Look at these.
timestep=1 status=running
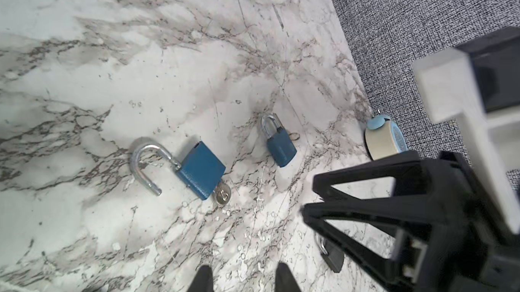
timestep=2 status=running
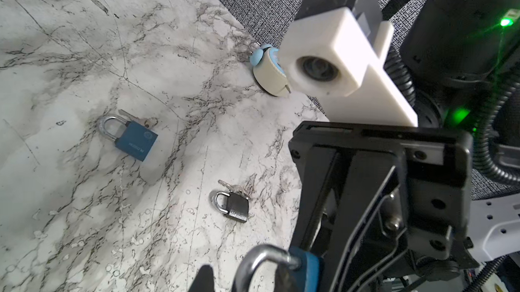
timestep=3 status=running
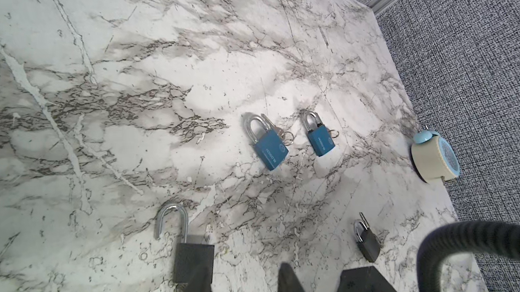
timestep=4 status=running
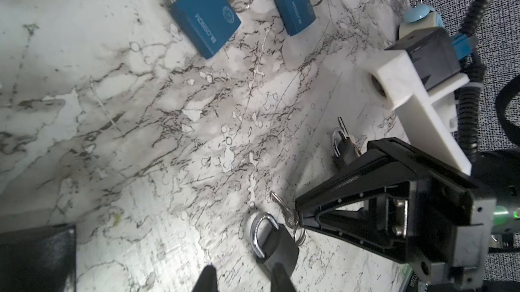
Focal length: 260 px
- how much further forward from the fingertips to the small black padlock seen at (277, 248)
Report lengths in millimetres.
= 64
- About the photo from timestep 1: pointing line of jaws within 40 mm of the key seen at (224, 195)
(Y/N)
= N.
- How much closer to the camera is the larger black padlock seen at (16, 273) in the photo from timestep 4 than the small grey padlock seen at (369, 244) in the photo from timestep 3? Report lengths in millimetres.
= 250
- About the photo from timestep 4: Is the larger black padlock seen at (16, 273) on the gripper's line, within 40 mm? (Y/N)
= N.
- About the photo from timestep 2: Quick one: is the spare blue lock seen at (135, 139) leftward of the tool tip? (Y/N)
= Y.
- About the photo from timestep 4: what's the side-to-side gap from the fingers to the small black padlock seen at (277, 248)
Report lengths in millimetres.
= 26 to the right
